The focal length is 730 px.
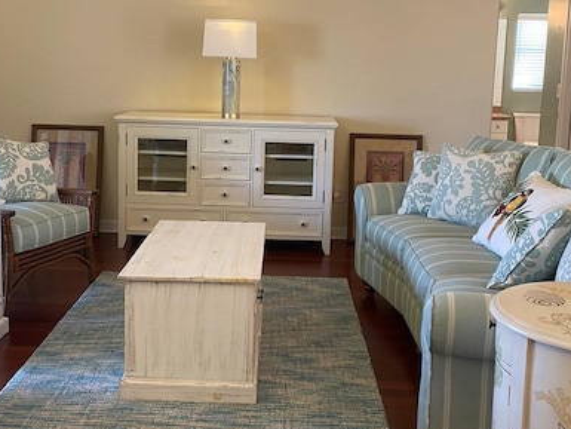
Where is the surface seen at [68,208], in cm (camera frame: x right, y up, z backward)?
(-112, 3, -375)

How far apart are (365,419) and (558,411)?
906 millimetres

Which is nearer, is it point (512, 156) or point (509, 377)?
point (509, 377)

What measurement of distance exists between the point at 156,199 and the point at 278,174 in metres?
0.80

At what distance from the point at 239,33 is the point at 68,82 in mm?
1310

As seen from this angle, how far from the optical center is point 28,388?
267 cm

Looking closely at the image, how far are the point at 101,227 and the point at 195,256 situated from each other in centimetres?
251

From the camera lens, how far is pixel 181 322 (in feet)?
8.38

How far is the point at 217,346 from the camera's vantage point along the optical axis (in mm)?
2582

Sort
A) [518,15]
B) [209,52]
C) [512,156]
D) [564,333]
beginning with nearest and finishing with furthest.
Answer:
[564,333], [512,156], [209,52], [518,15]

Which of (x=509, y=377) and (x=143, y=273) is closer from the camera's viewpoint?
(x=509, y=377)

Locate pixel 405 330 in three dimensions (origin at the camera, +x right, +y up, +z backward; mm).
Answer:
(554, -531, -3417)

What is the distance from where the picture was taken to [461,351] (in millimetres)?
2133

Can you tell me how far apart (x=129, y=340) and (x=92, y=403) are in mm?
250

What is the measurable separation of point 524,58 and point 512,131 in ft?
2.80

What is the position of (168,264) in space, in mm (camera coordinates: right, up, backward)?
(-424, -181, -2634)

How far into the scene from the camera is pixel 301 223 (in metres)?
4.69

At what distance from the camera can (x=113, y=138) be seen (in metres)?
4.98

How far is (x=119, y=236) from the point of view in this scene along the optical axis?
4.71m

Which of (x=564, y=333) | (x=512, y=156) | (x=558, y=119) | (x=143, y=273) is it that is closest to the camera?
(x=564, y=333)

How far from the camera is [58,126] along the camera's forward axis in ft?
16.1

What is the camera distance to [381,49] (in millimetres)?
4859

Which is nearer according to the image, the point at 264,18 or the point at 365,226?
the point at 365,226
